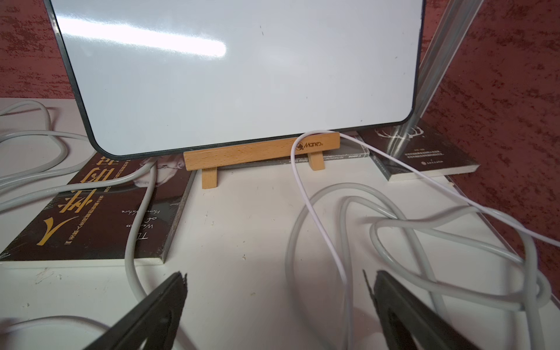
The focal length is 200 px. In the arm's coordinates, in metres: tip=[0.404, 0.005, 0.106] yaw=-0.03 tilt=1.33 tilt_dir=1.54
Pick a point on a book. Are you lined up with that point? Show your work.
Book: at (76, 234)
Spot straight below the gripper: (276, 335)
Offset right in the picture ≈ -0.204 m
Offset up in the picture ≈ 0.072 m
Picture right, in the arm's axes = (cos(yaw), sin(yaw)) = (cos(-0.03), sin(-0.03)) = (1.000, -0.030)
Picture up, in the arm's axes = (-sin(yaw), cos(yaw)) = (0.030, 1.000)
Move = offset right × picture right + offset up × picture up = -0.204 × (1.000, -0.030) + 0.072 × (0.030, 1.000) = (-0.202, 0.078) m
Goal = tip + move = (0.404, 0.005) + (-0.202, 0.078) = (0.202, 0.083) m
Distance to move = √((-0.202)² + 0.078²) = 0.217 m
Lined up (within 0.02 m)? 0.217 ≥ 0.02, so no
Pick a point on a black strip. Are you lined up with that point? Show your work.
Black strip: at (100, 150)
Spot straight below the gripper: (276, 335)
Offset right in the picture ≈ -0.191 m
Offset up in the picture ≈ 0.132 m
Picture right, in the arm's axes = (cos(yaw), sin(yaw)) = (cos(-0.03), sin(-0.03)) = (1.000, -0.030)
Picture up, in the arm's axes = (-sin(yaw), cos(yaw)) = (0.030, 1.000)
Move = offset right × picture right + offset up × picture up = -0.191 × (1.000, -0.030) + 0.132 × (0.030, 1.000) = (-0.187, 0.138) m
Goal = tip + move = (0.404, 0.005) + (-0.187, 0.138) = (0.217, 0.143) m
Distance to move = √((-0.187)² + 0.138²) = 0.232 m
Lined up (within 0.02 m)? 0.232 ≥ 0.02, so no
